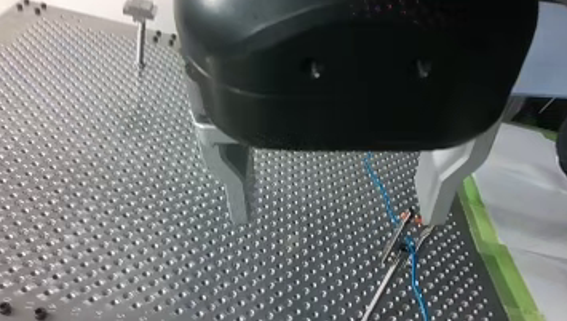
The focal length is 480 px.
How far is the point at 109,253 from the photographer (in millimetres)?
513

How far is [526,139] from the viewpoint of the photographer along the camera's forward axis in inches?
40.23

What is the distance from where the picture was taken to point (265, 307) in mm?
500

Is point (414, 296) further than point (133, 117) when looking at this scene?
No

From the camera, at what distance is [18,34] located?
83.7 centimetres

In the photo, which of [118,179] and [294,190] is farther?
[294,190]

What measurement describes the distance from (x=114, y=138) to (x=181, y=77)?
0.732ft

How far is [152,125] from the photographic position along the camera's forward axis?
0.720 metres

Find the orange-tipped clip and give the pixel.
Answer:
(411, 216)

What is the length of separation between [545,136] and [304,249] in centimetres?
75.5

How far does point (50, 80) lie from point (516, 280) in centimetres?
72.4

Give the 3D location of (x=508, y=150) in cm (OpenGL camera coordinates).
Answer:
(44.9, 1.9, -95.5)

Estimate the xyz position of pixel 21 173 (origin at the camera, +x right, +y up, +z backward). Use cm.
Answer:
(-30.3, -1.5, -57.7)

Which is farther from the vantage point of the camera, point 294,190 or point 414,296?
point 294,190

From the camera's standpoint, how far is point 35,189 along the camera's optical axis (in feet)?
1.845

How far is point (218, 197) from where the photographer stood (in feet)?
2.044

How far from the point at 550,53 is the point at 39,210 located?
112.7 cm

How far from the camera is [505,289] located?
0.610 m
